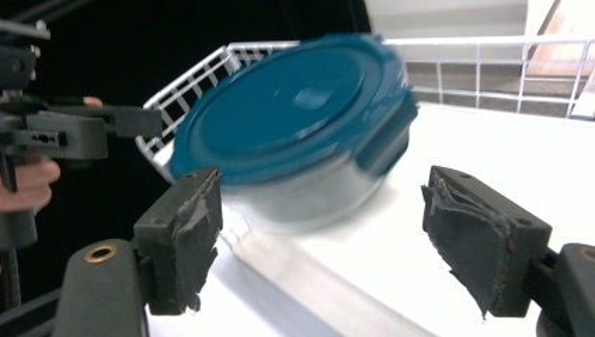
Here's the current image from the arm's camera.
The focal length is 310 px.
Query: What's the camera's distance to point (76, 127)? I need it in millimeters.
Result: 168 millimeters or so.
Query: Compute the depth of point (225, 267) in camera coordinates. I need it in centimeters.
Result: Roughly 45.8 centimeters from the viewpoint.
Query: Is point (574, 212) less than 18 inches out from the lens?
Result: yes
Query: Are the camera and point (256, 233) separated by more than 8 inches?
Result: yes
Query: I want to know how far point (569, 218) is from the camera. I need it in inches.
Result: 12.8 inches or so.
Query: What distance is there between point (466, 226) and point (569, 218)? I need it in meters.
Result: roughly 0.346 meters
